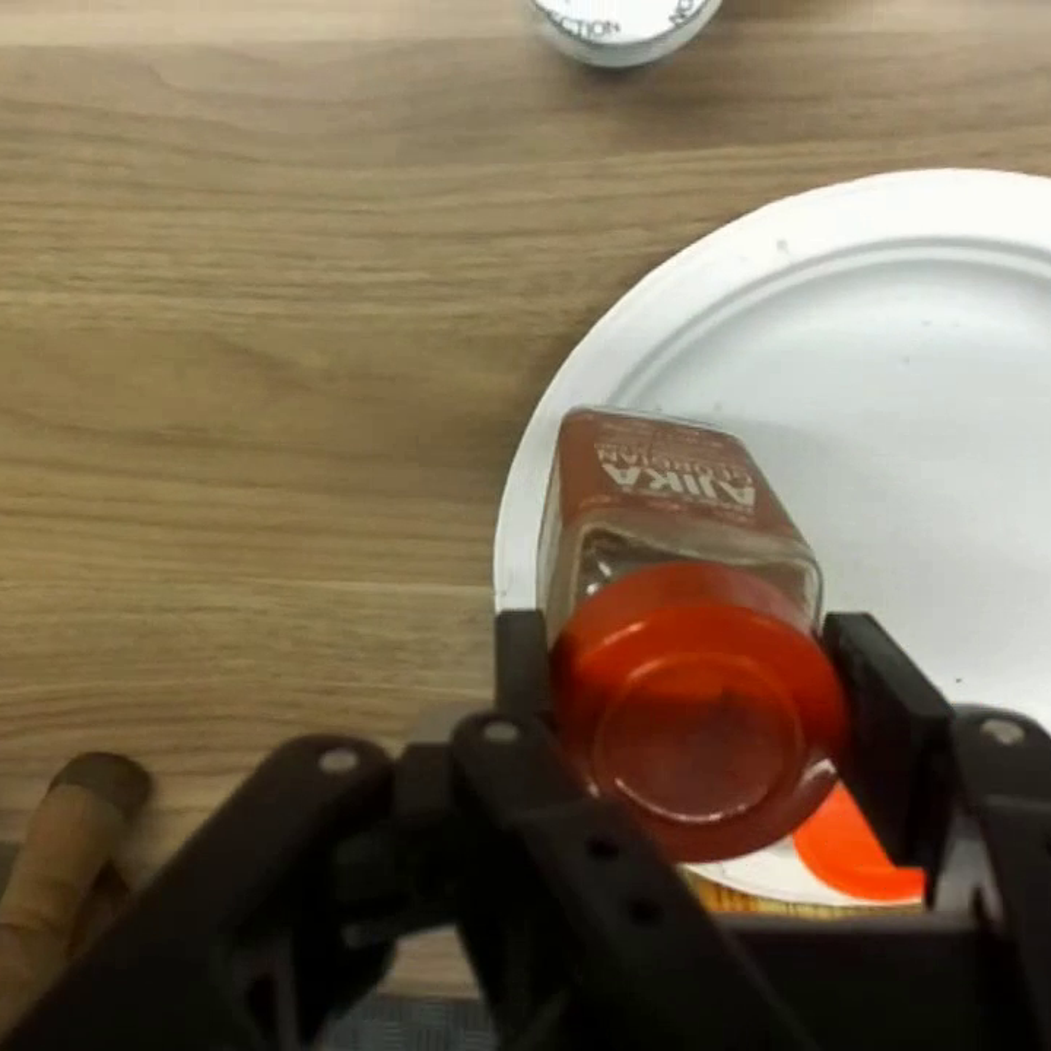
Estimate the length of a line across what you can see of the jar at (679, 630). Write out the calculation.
Physical span ~ 4.1 cm
Edge pixels: (551, 645), (820, 615)
Apparent span = sqrt((820 - 551)**2 + (645 - 615)**2) = 271 px
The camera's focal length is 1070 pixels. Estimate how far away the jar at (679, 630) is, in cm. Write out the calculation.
Distance from the camera = focal length * physical span / apparent span = 1070 * 4.1 / 271 = 16.2 cm
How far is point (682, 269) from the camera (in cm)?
26.6
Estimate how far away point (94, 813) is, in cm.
34.7
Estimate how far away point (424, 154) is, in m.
0.280
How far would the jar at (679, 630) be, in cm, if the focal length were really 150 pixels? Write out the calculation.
Distance from the camera = focal length * physical span / apparent span = 150 * 4.1 / 271 = 2.3 cm
